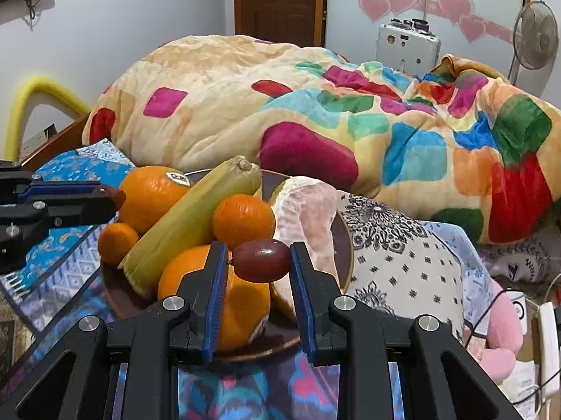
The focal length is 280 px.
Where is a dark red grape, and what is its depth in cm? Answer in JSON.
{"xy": [262, 259], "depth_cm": 11.2}
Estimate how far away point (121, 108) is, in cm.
62.4
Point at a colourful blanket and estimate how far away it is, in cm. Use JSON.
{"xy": [455, 146], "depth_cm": 41.1}
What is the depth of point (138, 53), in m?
1.54
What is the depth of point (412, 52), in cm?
123.8
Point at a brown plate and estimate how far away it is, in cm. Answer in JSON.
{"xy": [279, 335], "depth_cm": 14.6}
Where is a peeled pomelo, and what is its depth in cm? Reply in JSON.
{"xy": [304, 203], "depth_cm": 19.2}
